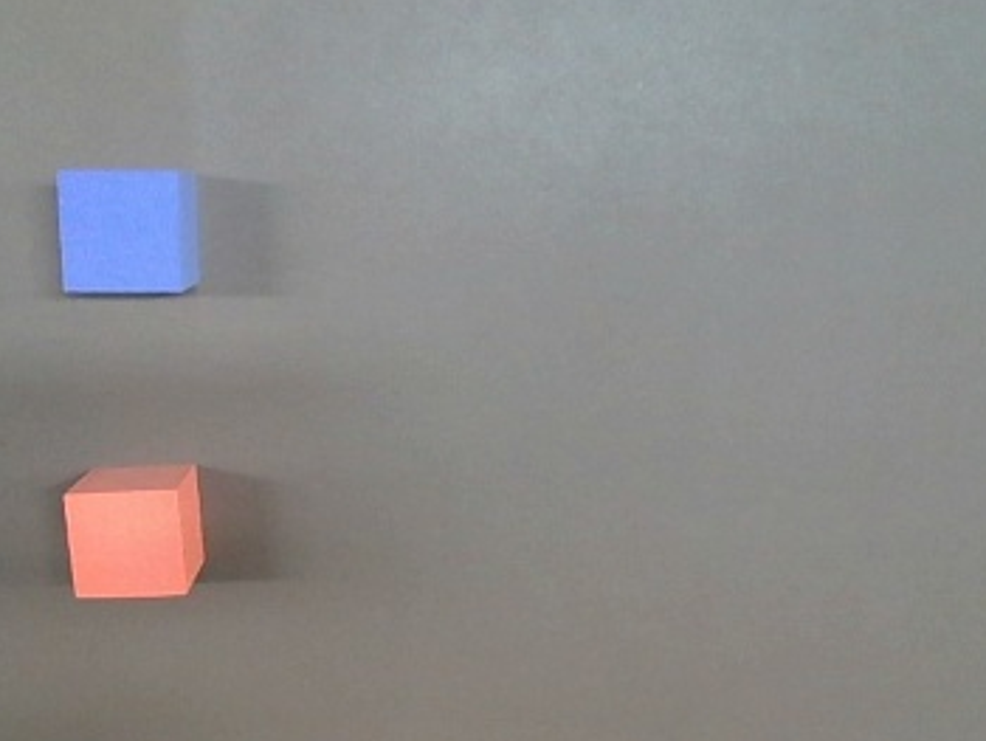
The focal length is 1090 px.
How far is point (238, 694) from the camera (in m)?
0.686
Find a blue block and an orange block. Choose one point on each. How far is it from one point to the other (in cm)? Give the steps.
Blue block: at (128, 223), depth ≈ 55.2 cm
Orange block: at (133, 514), depth ≈ 58.8 cm
Difference in the image plane ≈ 14.8 cm
Depth difference = 58.8 - 55.2 = 3.6 cm
Total distance = sqrt(difference in the image plane^2 + depth difference^2) = sqrt(14.8^2 + 3.6^2) = 15.2 cm
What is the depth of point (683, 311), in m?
0.622
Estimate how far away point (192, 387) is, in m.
0.634
